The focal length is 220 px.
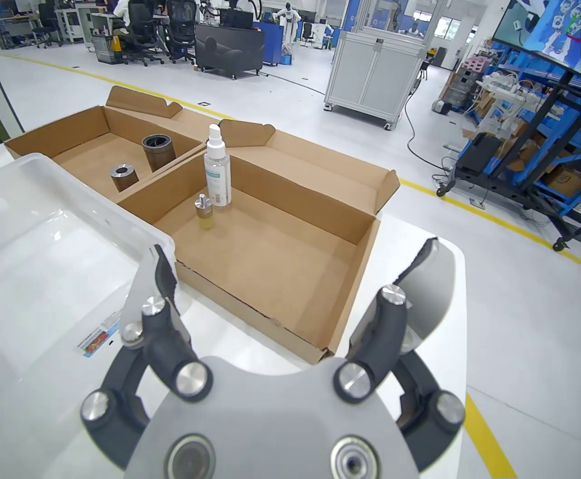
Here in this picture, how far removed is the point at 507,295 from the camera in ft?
3.579

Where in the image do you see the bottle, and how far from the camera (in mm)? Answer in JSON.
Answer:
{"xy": [215, 170], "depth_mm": 337}

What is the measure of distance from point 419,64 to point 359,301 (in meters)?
2.951

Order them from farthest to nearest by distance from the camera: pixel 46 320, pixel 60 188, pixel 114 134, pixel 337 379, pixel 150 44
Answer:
pixel 150 44 → pixel 114 134 → pixel 60 188 → pixel 46 320 → pixel 337 379

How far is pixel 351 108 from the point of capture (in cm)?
276.3

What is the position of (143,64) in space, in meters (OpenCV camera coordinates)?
(-2.378, -2.894, 3.543)

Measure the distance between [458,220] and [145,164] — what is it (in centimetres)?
189.1

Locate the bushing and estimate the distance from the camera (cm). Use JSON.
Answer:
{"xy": [123, 176], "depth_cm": 35.0}

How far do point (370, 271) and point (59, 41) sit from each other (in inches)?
290.45

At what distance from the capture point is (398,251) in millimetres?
392

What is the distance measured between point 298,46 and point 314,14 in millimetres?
893

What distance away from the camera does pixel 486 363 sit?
2.769 ft

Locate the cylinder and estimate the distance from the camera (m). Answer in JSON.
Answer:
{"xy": [159, 151], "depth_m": 0.385}

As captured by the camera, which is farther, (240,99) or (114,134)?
(240,99)

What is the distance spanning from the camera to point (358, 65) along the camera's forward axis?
247.2 centimetres

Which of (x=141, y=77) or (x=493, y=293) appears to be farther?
(x=141, y=77)

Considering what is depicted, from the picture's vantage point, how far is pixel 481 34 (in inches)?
150.44

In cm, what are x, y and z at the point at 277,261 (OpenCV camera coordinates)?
(-0.8, 4.5, 33.7)

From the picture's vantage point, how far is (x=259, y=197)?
1.390ft

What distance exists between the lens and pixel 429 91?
4.326m
